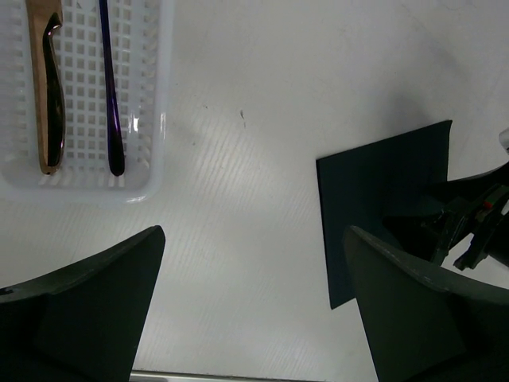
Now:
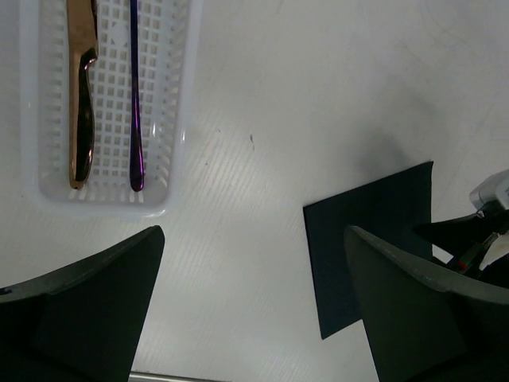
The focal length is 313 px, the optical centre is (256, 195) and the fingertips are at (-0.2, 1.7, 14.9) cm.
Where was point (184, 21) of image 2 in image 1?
out of view
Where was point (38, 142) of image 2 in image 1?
out of view
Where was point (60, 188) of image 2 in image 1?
[29, 173]
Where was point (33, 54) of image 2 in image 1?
out of view
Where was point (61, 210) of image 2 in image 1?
[30, 197]
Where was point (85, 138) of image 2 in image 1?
[56, 118]
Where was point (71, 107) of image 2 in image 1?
[36, 84]
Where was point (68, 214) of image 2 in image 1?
[37, 201]
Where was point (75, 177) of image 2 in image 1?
[48, 162]
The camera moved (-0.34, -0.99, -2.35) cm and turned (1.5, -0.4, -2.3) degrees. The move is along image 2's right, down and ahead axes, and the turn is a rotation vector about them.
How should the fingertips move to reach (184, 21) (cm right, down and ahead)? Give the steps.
Match in image 1: out of view, so can't triangulate
Estimated depth ≈ 23.1 cm
Right of the camera ≈ -5.3 cm
Down from the camera ≈ -13.0 cm
Offset = (right, down, depth) - fingertips = (-5.3, -13.0, 23.1) - (-0.2, 1.7, 14.9) = (-5.1, -14.7, 8.2) cm
Would the fingertips close on that exact spot? no
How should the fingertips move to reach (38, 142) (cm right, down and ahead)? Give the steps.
Match in image 1: out of view, so can't triangulate
Estimated depth ≈ 21.5 cm
Right of the camera ≈ -15.2 cm
Down from the camera ≈ -3.7 cm
Offset = (right, down, depth) - fingertips = (-15.2, -3.7, 21.5) - (-0.2, 1.7, 14.9) = (-15.0, -5.4, 6.6) cm
Would the fingertips close on that exact spot? no
